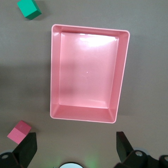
1. fingertips—the pink bin located at (88, 115) distance?
That's about 37.4cm.
